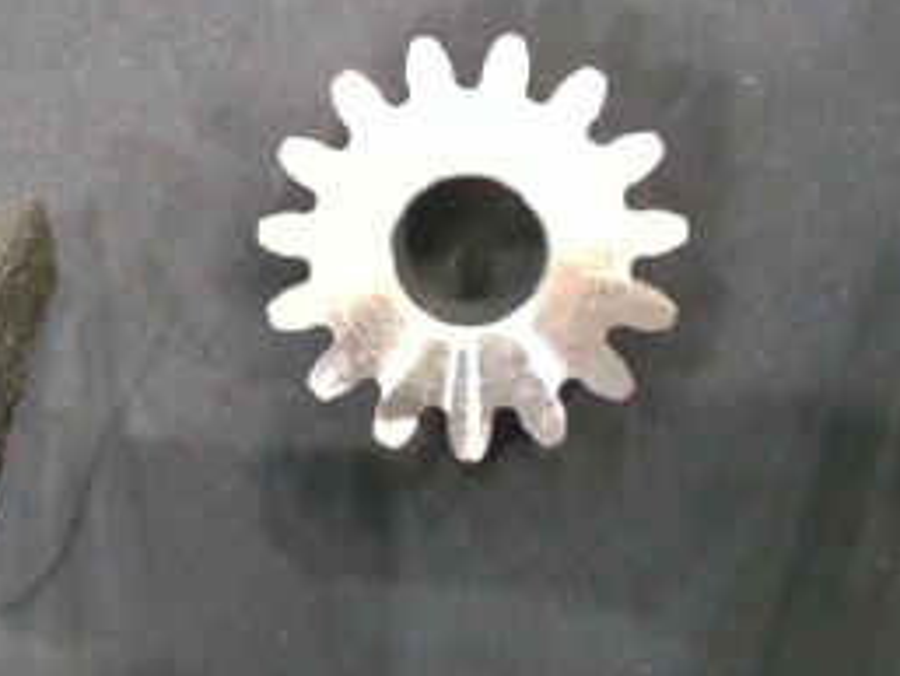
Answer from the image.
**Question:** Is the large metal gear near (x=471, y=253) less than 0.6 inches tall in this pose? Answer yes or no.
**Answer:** no

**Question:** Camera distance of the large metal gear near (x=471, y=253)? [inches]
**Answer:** 5.2 inches

